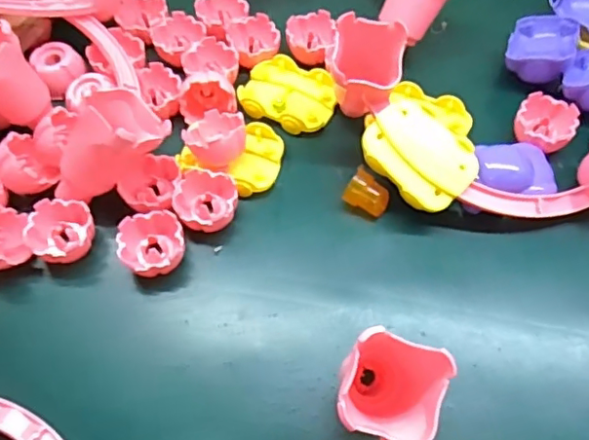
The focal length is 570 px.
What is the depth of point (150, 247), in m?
0.42
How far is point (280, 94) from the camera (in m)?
0.51
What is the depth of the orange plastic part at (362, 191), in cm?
45.6
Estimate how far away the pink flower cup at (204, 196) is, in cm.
45.5
